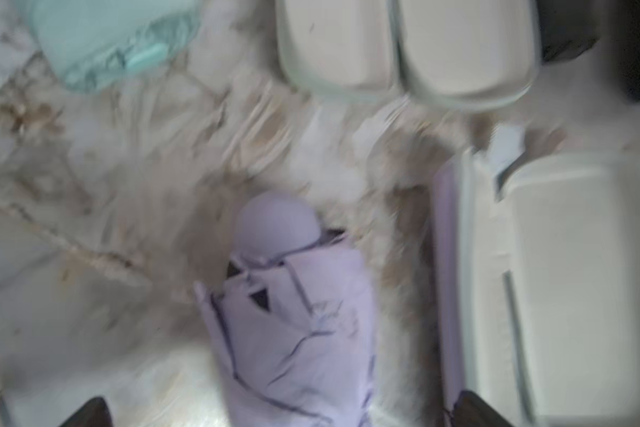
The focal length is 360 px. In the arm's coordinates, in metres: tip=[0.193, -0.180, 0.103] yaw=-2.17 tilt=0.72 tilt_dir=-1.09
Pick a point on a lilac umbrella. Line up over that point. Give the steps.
Lilac umbrella: pixel (292, 314)
Going straight down, the gripper lands at: (211, 344)
Offset right in the image ≈ 0.027 m
Offset up in the image ≈ 0.017 m
Image right, in the arm's axes = (cos(yaw), sin(yaw)) = (cos(-2.17), sin(-2.17)) = (-0.564, -0.826)
Image up, in the arm's axes = (-sin(yaw), cos(yaw)) = (0.826, -0.564)
Move = offset right * image right + offset up * image up = 0.027 * (-0.564, -0.826) + 0.017 * (0.826, -0.564) = (-0.001, -0.032) m
Target = tip + move = (0.193, -0.180) + (-0.001, -0.032) = (0.192, -0.212) m
Distance to move = sqrt((-0.001)^2 + (-0.032)^2) = 0.032 m
Lined up to begin with (within 0.02 m)? 0.032 >= 0.02, so no
